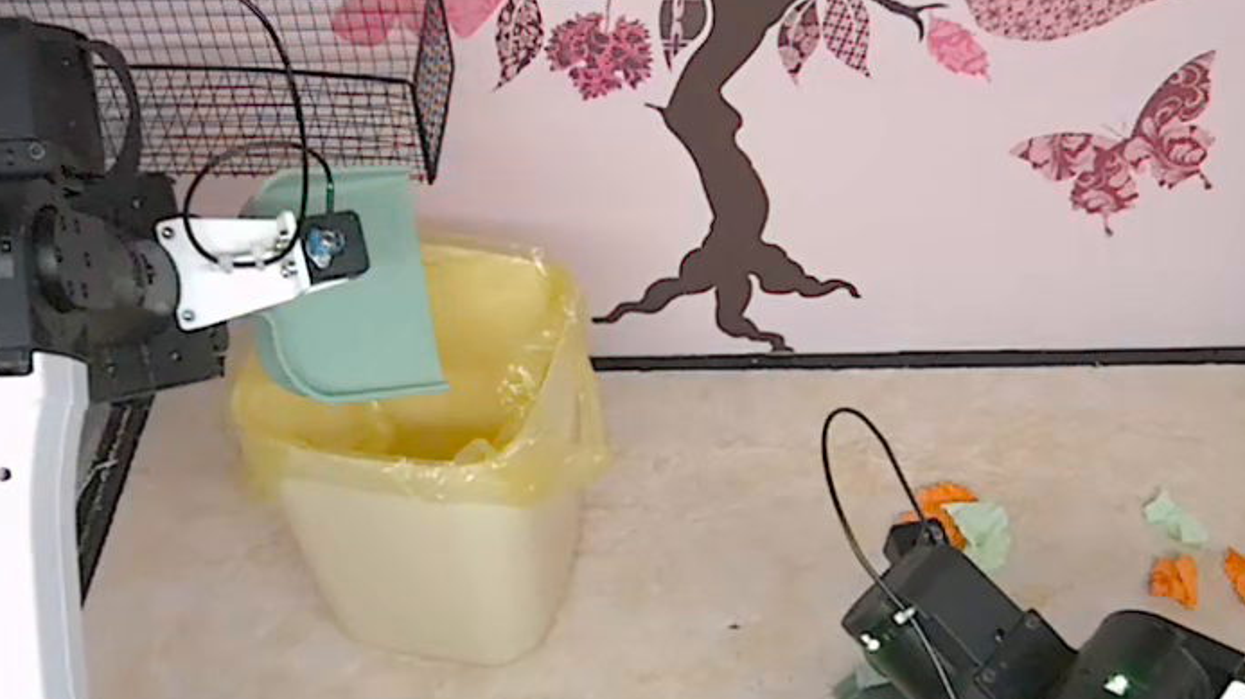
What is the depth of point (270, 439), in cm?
82.7
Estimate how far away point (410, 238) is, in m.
0.83
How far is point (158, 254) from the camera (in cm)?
61.9
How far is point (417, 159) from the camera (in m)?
0.88
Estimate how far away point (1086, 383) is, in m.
1.22
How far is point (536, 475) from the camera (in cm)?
81.8
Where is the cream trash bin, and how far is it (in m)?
(414, 568), 0.945 m
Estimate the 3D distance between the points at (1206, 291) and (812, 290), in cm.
37.2
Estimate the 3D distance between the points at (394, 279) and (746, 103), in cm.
39.1
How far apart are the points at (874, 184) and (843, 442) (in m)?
0.23
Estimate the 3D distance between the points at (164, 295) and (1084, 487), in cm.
80.0
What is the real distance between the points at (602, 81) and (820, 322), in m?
0.32
